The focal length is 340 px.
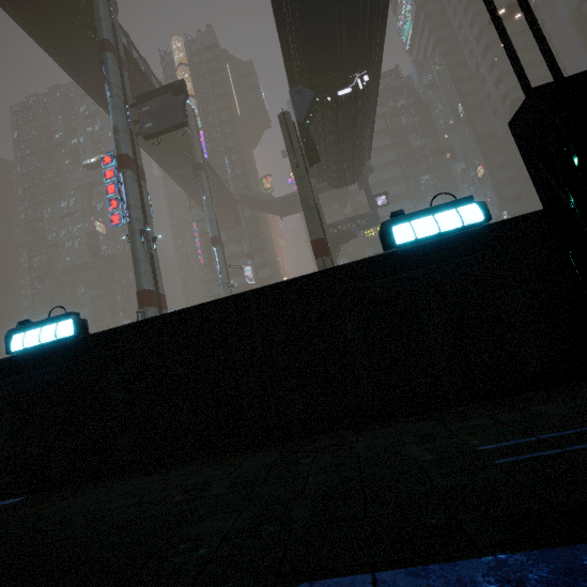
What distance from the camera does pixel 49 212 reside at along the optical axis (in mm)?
69520

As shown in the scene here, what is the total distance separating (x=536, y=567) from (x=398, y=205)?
5994cm

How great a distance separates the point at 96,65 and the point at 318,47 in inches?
846

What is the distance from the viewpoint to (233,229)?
62763 millimetres

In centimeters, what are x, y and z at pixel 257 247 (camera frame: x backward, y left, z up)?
(-6215, 675, 844)

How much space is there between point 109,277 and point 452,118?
69.3 meters

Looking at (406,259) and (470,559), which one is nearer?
(470,559)

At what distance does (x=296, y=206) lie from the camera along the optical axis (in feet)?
187

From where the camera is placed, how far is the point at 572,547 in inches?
50.5

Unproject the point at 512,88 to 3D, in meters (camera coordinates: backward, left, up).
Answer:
(-56.04, -34.38, 32.41)

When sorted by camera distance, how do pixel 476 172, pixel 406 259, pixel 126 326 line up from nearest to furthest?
1. pixel 406 259
2. pixel 126 326
3. pixel 476 172

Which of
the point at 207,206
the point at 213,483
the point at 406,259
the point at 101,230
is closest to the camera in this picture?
the point at 213,483

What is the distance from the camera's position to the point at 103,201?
6784 cm

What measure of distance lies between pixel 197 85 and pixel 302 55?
6045cm

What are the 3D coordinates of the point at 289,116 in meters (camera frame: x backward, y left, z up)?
(-19.97, 0.30, 10.29)

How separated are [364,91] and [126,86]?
16565mm

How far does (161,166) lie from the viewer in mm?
43245

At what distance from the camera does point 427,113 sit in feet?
211

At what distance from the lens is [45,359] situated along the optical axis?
4.95m

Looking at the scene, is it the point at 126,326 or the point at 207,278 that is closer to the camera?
the point at 126,326

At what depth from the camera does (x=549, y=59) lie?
151 inches

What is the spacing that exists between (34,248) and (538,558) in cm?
9203

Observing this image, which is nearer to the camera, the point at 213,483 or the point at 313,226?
the point at 213,483
